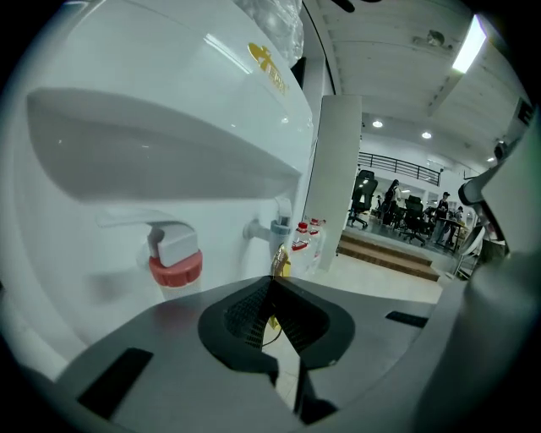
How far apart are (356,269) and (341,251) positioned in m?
0.448

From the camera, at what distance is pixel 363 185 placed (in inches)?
97.88

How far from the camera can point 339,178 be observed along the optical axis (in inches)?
44.59

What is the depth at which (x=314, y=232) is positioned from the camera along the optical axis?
83.4 centimetres

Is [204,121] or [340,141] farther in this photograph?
[340,141]

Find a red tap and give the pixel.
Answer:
[176,267]

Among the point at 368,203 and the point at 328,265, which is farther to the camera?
the point at 368,203

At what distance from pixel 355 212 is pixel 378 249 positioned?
128.4cm

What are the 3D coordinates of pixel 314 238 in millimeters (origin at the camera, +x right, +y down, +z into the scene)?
(315, 164, 887)

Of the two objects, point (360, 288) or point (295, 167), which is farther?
point (360, 288)

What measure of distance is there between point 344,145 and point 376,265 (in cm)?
169.9

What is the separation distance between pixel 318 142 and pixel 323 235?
37.84 inches

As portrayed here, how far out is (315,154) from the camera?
1.226 m

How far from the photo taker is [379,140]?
11.281 ft

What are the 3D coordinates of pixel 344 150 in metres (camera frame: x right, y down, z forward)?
(0.723, -0.641, 1.067)

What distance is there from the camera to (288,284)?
8.9 cm

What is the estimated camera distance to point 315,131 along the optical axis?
46.77 inches

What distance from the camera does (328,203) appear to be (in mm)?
1214
